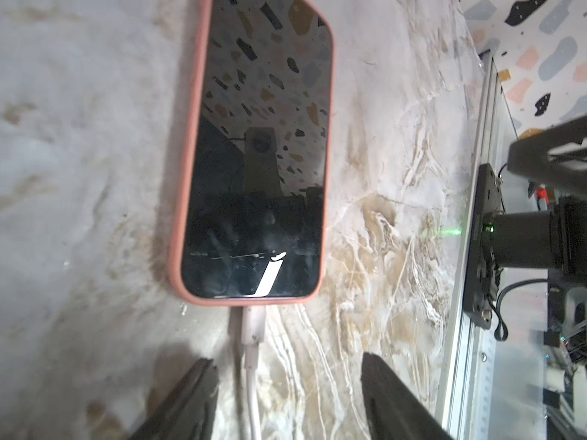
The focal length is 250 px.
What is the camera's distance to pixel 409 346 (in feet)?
0.653

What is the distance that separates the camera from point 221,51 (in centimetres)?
10.5

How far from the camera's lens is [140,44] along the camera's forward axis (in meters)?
0.095

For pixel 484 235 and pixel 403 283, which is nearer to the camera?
pixel 403 283

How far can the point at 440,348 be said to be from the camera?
23.4 centimetres

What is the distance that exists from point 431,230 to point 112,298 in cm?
25.1

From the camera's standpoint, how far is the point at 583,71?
1.350 feet

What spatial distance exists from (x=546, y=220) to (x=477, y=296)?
0.345ft

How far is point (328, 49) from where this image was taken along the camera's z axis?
0.149 m

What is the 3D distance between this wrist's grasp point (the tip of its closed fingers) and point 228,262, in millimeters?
45

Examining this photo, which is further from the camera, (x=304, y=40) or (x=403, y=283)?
(x=403, y=283)

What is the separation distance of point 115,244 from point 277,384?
9.4 centimetres

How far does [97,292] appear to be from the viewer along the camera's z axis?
0.261ft

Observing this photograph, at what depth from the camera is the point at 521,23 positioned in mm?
390

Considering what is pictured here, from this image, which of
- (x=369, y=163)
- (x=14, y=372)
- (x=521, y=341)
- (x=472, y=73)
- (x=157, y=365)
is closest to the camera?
(x=14, y=372)

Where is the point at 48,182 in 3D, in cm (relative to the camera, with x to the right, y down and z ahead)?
(-7.5, -1.1, 7.5)

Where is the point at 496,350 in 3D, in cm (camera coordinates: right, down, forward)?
(28.1, 17.0, 34.2)

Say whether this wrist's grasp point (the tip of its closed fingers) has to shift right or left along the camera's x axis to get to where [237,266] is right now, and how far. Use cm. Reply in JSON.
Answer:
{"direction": "left", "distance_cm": 2.2}

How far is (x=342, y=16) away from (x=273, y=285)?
0.576 ft

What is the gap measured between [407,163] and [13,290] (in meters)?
0.243

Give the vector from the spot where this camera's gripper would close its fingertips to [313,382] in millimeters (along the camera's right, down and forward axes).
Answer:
(12, 30, 40)

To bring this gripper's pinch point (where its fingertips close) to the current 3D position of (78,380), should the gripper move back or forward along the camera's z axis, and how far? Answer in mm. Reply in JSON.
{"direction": "back", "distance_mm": 19}

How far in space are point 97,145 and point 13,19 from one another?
0.122 feet

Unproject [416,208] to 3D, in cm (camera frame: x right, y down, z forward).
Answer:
(11.0, -0.9, 22.4)

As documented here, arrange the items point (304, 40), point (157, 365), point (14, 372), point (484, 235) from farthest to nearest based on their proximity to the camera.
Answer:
point (484, 235), point (304, 40), point (157, 365), point (14, 372)

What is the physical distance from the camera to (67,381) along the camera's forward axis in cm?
7.3

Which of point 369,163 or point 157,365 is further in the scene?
point 369,163
